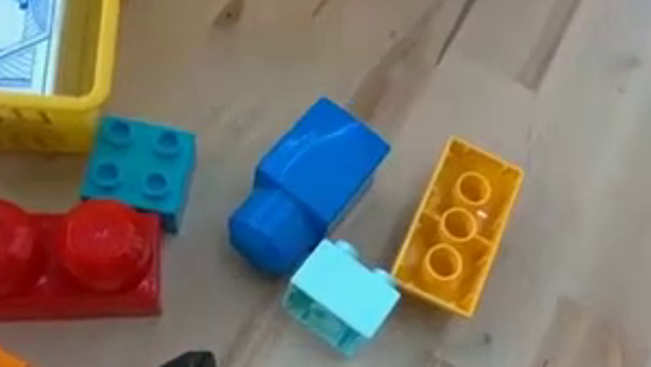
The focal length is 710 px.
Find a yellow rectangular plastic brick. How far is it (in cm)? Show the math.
Location: (458, 224)
Edges: (429, 300), (490, 154)
Size in pixels = √((490 − 429)² + (300 − 154)²) = 158 px
Physical size ≈ 6.1 cm
Depth = focal length × physical size ÷ size in pixels = 710 × 6.1 ÷ 158 = 27.4 cm
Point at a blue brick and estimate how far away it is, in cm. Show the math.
Location: (142, 168)
Edges: (89, 159), (190, 185)
Size in pixels = √((190 − 89)² + (185 − 159)²) = 104 px
Physical size ≈ 3.3 cm
Depth = focal length × physical size ÷ size in pixels = 710 × 3.3 ÷ 104 = 22.5 cm
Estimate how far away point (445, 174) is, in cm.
26.6
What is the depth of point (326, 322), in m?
0.24
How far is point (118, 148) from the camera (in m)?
0.24
